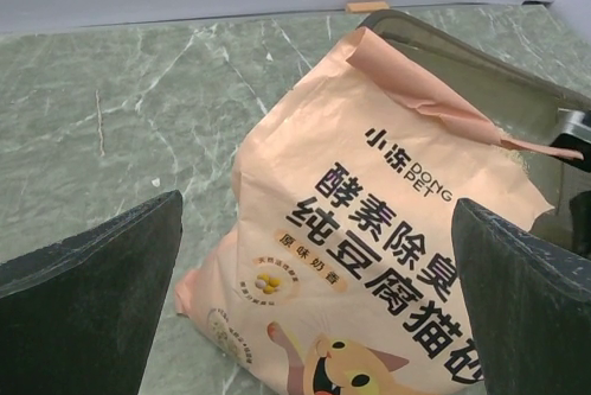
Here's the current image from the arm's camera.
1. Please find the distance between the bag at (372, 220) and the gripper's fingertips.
Around 11.9 cm to the bag at (372, 220).
